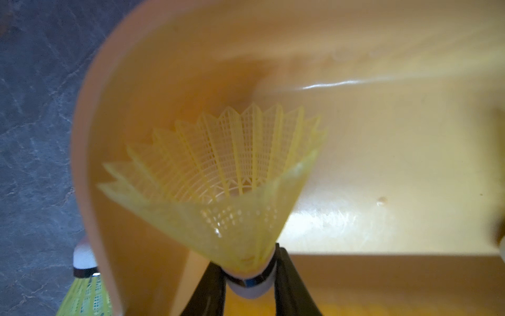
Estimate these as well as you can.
Operator: Do you need to move left to be aligned with the shuttlecock at pixel column 86, row 301?
1) Yes
2) No
Robot: 1
Operator: What's the camera depth reading for the shuttlecock at pixel column 86, row 301?
1) 12 centimeters
2) 5 centimeters
Robot: 1
Operator: To line the tool tip up with the shuttlecock at pixel column 86, row 301, do you move up or down in the image?
1) down
2) up
Robot: 1
